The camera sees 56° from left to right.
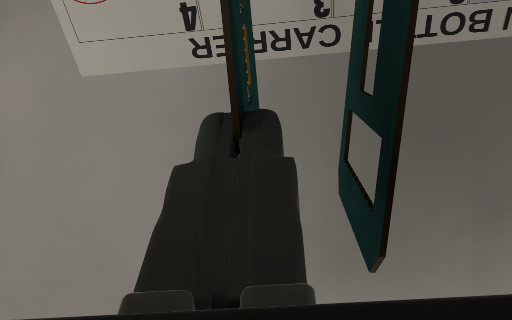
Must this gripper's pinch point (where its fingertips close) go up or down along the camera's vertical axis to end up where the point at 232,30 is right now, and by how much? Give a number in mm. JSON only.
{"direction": "up", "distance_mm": 32}

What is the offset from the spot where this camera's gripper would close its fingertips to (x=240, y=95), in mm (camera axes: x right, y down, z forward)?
(-1, -16, -12)

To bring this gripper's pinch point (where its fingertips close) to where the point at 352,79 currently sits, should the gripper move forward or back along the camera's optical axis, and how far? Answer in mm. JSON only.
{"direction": "forward", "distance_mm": 60}

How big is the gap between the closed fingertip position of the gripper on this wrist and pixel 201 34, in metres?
0.248

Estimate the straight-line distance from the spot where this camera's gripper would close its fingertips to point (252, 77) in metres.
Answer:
0.056

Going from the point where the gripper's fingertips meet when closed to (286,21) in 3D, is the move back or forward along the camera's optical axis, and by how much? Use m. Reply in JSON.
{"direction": "forward", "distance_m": 0.218}

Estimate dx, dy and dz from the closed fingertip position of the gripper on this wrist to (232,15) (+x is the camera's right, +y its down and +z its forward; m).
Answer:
(-0.003, -0.037, -0.018)

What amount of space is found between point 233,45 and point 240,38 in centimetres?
2.5

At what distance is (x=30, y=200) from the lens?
757 mm

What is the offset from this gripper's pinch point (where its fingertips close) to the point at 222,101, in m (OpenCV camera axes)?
(-0.046, -0.083, 0.553)

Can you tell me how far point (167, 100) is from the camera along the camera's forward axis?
0.711 meters

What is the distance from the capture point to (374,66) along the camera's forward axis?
683mm

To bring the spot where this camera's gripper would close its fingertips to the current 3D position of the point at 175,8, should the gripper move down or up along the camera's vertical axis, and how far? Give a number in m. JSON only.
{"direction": "up", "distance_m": 0.112}

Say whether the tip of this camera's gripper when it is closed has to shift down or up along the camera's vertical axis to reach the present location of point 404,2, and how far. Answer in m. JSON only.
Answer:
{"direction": "up", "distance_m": 0.039}

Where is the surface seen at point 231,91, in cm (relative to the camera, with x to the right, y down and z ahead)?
(-0.7, -1.9, 13.1)

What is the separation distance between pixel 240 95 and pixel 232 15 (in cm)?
2.3

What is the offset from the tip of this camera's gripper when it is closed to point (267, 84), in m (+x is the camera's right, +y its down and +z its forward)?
(0.020, -0.106, 0.544)

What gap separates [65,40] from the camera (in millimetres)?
701

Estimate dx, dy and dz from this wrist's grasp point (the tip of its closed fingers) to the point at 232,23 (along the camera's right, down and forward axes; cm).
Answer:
(-0.3, -3.5, -2.0)
